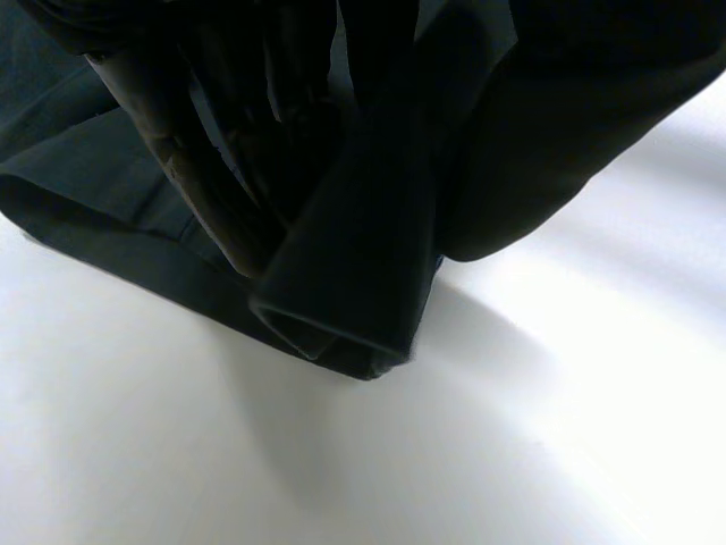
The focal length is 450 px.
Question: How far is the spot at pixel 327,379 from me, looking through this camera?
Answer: about 9.8 inches

